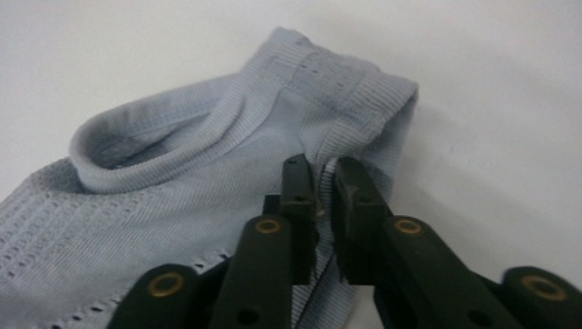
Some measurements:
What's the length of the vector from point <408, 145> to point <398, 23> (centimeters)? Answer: 6 cm or so.
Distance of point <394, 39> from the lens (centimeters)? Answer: 14 cm or so.
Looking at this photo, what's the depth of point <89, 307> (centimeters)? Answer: Roughly 9 cm.
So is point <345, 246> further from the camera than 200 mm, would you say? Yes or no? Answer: No.
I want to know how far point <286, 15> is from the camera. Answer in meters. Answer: Depth: 0.15 m.
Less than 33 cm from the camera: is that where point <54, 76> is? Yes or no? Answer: Yes.
